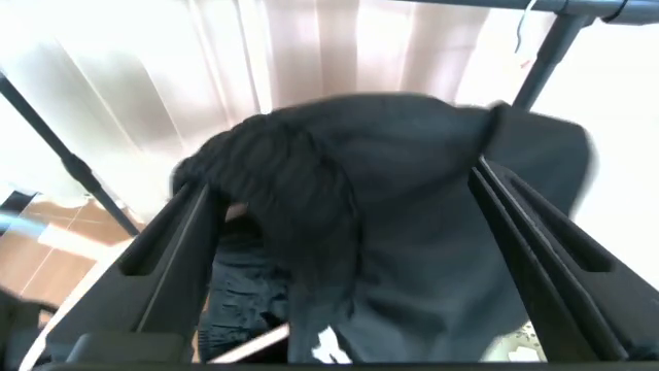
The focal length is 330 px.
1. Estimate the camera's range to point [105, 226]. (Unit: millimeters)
around 1531 mm
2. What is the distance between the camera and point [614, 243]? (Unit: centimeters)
around 99.1 cm
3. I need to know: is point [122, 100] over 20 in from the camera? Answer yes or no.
yes
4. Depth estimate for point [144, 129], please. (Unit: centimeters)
around 91.1 cm
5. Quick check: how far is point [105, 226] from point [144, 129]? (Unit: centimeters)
around 88.9 cm
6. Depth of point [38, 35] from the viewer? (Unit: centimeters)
around 70.5 cm
